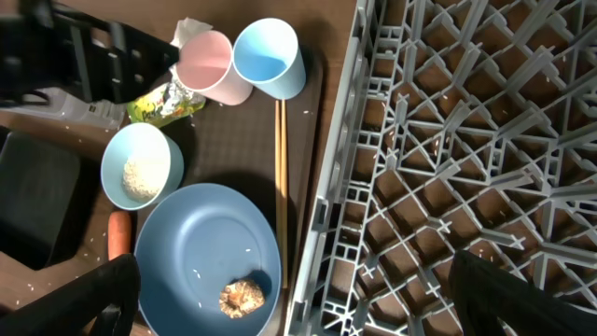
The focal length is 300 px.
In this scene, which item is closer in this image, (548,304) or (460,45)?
(548,304)

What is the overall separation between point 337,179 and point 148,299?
24.4cm

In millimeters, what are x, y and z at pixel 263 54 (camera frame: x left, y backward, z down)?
(39, -371, -137)

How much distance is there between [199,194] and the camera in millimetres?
382

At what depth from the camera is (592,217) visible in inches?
11.13

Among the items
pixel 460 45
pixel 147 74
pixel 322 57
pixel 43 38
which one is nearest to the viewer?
pixel 43 38

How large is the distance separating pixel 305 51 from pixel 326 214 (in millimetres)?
231

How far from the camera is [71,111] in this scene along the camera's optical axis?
0.407m

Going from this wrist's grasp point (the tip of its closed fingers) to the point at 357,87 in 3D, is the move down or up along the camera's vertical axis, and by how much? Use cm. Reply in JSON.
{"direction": "up", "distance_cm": 12.0}

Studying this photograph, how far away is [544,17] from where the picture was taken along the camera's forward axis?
28.3 cm

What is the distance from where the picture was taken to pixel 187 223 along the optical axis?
40.9cm

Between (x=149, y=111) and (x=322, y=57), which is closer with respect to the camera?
(x=322, y=57)

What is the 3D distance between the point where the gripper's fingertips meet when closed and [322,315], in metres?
0.283

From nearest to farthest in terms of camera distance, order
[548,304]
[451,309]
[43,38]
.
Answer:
[548,304] → [451,309] → [43,38]

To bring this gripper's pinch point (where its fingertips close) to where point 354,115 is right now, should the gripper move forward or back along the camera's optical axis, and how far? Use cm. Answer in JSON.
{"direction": "forward", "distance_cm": 23.0}

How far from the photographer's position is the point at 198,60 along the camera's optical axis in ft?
1.231

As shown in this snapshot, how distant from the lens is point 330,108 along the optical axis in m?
0.387

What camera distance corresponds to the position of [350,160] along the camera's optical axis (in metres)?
0.347

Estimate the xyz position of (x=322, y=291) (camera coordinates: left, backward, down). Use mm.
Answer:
(-31, -347, 144)

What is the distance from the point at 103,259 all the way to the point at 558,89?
62.8 centimetres

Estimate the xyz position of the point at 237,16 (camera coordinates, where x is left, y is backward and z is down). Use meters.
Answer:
(0.088, -0.455, -0.226)

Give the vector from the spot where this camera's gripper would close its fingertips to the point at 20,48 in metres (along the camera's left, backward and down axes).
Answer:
(0.197, -0.120, -0.120)

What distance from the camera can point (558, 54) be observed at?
0.312 meters

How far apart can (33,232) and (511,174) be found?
70.1 cm

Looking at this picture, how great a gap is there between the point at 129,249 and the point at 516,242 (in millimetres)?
483

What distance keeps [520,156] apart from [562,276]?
12.0cm

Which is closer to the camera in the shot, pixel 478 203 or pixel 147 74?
pixel 147 74
